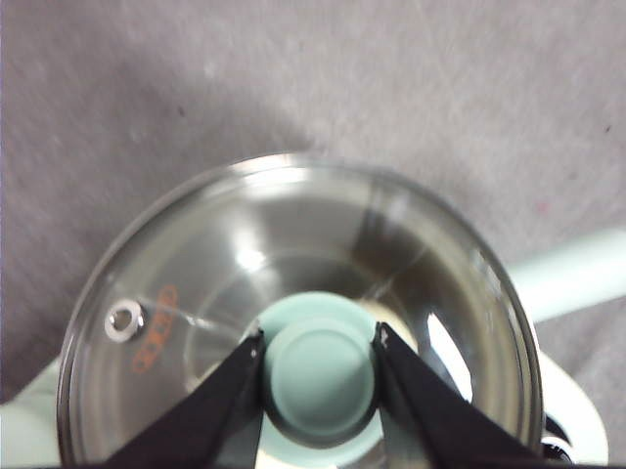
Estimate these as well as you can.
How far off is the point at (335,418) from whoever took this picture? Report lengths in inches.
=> 4.0
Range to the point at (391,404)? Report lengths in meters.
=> 0.099
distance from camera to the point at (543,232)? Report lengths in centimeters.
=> 32.4
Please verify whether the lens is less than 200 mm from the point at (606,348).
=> nope
